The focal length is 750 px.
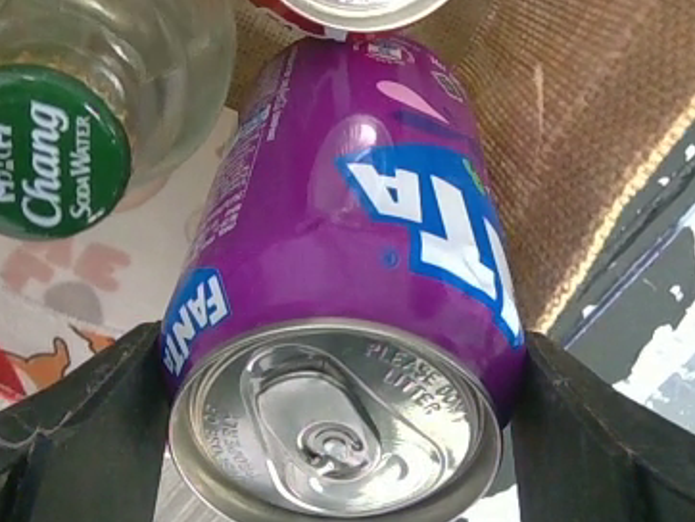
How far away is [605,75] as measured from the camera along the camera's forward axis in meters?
0.167

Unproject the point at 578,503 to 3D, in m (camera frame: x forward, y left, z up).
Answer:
(0.097, -0.030, -0.031)

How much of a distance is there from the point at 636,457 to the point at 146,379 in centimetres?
7.6

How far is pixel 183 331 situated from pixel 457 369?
4.3cm

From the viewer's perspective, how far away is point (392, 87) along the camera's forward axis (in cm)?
15.6

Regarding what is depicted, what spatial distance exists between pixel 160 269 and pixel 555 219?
97 millimetres

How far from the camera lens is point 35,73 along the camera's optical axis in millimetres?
99

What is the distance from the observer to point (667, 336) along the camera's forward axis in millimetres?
373

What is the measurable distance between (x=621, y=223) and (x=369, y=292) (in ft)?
0.845

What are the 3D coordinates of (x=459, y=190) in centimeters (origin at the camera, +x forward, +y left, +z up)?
(13.6, -2.0, 1.3)

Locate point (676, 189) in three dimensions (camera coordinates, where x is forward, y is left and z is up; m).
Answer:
(0.333, -0.146, 0.032)

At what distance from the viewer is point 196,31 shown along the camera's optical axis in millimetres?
152

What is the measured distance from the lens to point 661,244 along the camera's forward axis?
1.129ft

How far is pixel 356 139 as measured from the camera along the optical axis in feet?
0.446

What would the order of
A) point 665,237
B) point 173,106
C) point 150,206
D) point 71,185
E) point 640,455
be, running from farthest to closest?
point 665,237 → point 150,206 → point 173,106 → point 71,185 → point 640,455

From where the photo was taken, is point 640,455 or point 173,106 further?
point 173,106

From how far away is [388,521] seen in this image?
132mm

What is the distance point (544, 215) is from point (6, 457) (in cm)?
12.8

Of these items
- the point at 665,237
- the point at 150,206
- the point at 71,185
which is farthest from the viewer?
the point at 665,237

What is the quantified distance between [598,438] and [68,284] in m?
0.130

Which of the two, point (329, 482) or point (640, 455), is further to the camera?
point (329, 482)

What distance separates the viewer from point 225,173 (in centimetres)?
14.9

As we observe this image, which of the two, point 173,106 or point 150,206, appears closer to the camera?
point 173,106
